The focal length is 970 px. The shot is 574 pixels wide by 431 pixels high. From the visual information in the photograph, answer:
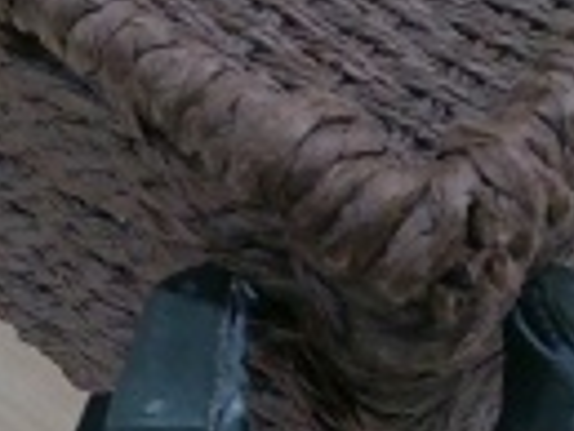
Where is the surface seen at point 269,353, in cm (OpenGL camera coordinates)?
(-0.2, -1.5, -10.3)

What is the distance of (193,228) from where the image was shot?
0.324 ft

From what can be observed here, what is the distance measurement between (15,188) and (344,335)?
0.082 metres

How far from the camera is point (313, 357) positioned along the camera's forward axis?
9.5cm

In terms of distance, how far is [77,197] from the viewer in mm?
128

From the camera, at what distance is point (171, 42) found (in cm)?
8.9

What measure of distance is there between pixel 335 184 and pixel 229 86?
0.045ft

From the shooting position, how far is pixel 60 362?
0.196 m

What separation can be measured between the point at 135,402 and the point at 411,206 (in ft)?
0.087

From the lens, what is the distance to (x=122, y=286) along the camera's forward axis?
141 mm

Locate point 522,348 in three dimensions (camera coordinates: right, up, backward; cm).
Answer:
(2.2, -1.2, -8.9)

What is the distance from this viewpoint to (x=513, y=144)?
84mm

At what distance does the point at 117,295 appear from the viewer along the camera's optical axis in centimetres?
14.6

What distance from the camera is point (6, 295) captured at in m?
0.194

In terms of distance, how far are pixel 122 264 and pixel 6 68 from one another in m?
0.031

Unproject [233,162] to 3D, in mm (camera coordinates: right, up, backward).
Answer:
(-5, 4, -83)
